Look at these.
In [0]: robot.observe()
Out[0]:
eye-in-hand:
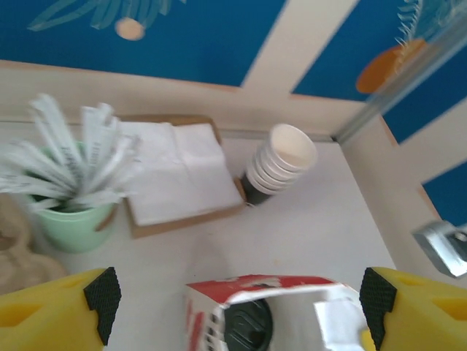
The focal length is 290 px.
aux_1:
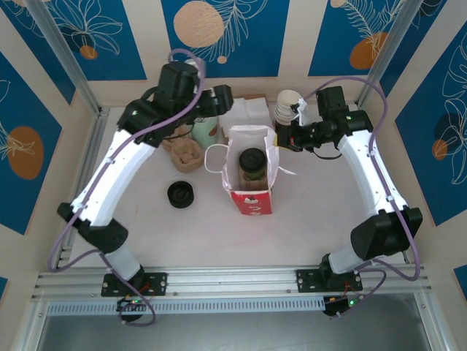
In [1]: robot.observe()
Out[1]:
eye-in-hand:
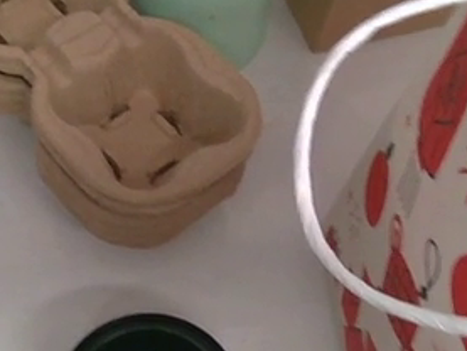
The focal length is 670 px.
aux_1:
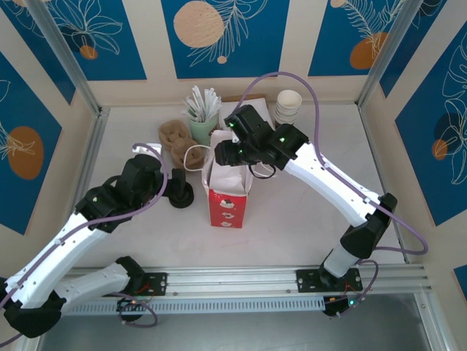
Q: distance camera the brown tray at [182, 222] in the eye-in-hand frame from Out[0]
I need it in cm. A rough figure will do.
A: 51cm
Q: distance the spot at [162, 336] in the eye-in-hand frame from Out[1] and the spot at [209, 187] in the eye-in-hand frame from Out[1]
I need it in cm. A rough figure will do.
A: 8cm
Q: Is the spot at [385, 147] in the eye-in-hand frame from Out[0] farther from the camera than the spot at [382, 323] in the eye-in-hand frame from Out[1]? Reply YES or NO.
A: YES
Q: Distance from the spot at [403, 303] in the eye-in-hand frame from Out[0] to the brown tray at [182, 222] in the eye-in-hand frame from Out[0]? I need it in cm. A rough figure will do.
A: 46cm
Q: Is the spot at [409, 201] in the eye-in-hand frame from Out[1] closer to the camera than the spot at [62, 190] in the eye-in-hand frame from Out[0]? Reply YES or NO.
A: YES
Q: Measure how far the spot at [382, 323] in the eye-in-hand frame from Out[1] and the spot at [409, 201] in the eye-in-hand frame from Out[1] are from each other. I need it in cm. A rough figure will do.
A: 6cm
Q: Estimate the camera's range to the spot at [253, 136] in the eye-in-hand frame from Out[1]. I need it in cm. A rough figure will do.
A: 35cm
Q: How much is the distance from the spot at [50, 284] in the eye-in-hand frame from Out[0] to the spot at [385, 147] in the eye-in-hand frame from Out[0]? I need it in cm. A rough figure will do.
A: 82cm
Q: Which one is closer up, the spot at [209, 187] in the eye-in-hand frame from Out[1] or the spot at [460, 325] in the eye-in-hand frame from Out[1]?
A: The spot at [460, 325] in the eye-in-hand frame from Out[1]
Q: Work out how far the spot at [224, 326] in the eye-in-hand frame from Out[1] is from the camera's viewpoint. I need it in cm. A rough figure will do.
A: 38cm
